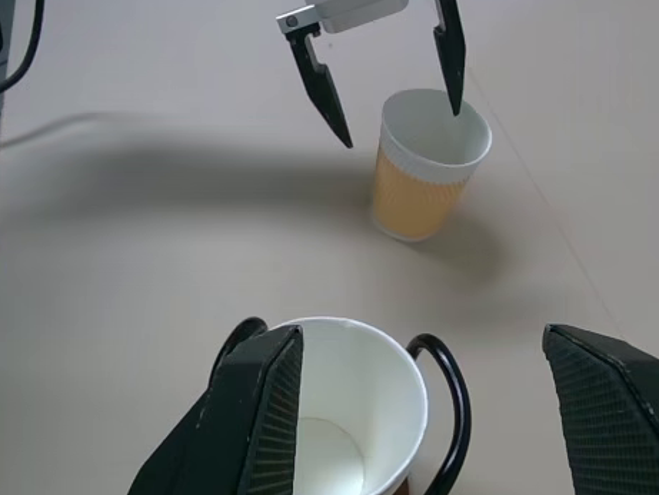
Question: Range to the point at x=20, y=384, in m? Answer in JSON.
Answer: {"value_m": 0.309}

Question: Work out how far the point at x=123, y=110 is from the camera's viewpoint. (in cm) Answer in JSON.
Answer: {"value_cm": 44.6}

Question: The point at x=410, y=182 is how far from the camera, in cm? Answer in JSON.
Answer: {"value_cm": 36.7}

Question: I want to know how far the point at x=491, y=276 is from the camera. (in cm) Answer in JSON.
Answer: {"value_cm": 40.0}

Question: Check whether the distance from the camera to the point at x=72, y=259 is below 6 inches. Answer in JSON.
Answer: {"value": false}

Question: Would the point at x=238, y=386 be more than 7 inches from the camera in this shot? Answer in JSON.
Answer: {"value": false}

